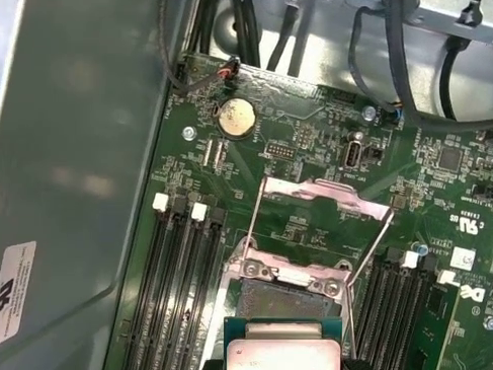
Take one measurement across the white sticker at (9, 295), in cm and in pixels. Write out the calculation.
Real size ≈ 3.0 cm
Endpoints: (0, 343), (20, 244)
Apparent size = √((20 − 0)² + (343 − 244)²) = 101 px
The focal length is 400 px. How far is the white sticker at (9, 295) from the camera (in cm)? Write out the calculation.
Depth = focal length × real size ÷ apparent size = 400 × 3.0 ÷ 101 = 11.9 cm
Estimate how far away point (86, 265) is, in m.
0.173
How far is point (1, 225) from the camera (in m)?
0.104
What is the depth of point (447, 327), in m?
0.200
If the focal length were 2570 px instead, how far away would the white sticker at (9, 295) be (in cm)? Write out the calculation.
Depth = focal length × real size ÷ apparent size = 2570 × 3.0 ÷ 101 = 76.3 cm
